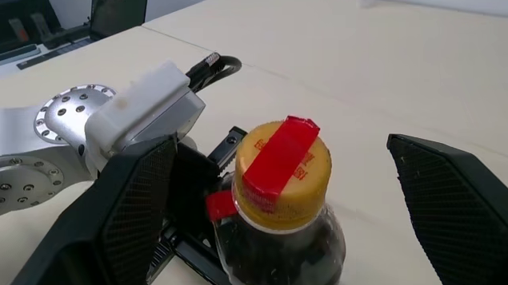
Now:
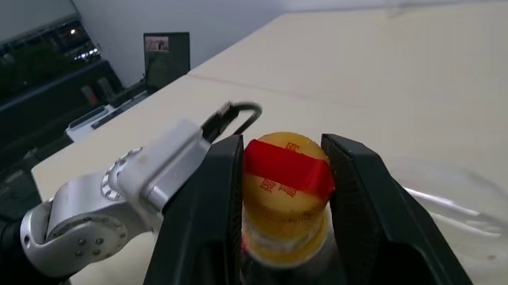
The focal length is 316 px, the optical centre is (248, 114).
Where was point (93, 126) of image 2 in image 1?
[19, 66]
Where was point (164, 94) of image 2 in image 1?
[113, 42]
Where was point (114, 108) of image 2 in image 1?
[47, 50]
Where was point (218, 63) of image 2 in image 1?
[179, 18]
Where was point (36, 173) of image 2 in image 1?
out of view
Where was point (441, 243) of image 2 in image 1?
on the gripper
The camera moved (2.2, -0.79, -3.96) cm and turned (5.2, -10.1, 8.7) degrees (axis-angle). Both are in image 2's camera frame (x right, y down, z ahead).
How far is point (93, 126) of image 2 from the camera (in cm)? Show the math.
Match in image 1: (19, 66)
Lens distortion: small
Corrected for the turn = (19, 66) rotated by (-5.2, 10.1, -8.7) degrees = (94, 126)
Parallax in x = 94 - 93 = 1 px, too small to triangulate
Depth by eye ~ 105.1 cm
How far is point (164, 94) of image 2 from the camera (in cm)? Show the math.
Match in image 1: (113, 42)
Lens distortion: small
Corrected for the turn = (113, 42) rotated by (-5.2, 10.1, -8.7) degrees = (170, 90)
Parallax in x = 170 - 164 = 6 px, too small to triangulate
Depth by eye ~ 74.4 cm
